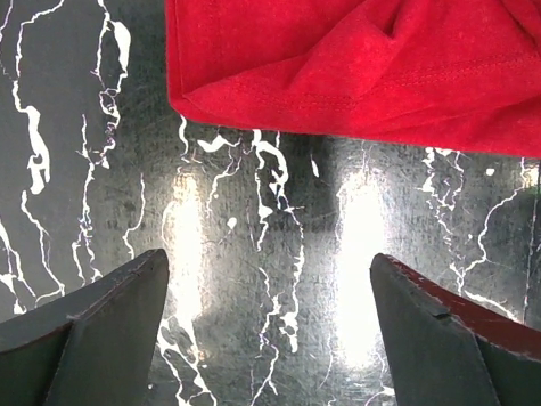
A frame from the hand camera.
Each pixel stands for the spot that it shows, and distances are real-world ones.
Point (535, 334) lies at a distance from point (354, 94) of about 157 millimeters.
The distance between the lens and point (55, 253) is 278 millimeters.
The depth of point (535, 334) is 84 millimeters.
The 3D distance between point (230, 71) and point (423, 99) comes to 107 millimeters.
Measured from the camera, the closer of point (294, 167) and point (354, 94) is point (354, 94).
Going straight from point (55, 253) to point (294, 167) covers 159 millimeters.
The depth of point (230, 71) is 251 millimeters.
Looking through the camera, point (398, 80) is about 232 millimeters away.
